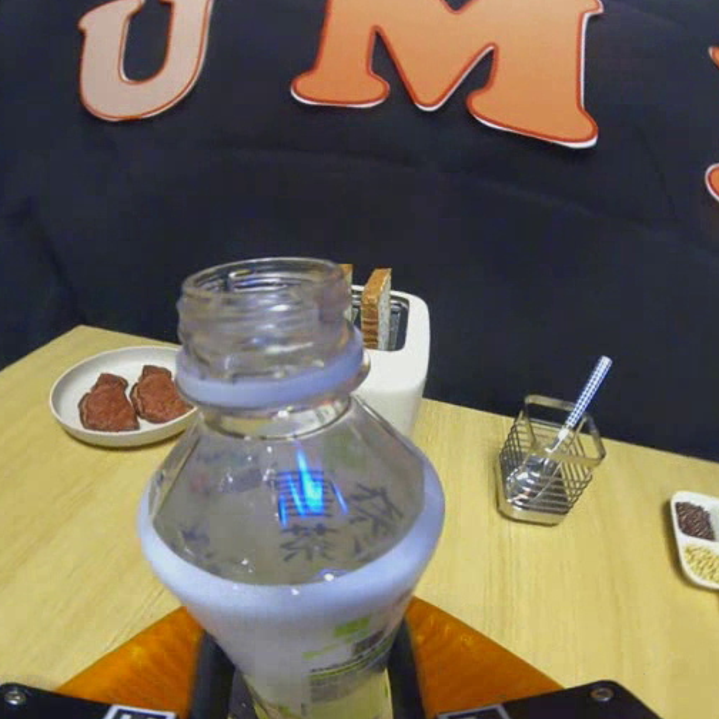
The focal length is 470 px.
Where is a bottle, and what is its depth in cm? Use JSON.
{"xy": [291, 512], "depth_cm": 7.7}
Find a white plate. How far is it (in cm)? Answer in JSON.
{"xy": [120, 363], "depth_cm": 57.9}
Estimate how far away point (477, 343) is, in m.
0.567
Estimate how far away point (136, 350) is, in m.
0.585
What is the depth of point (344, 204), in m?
0.529
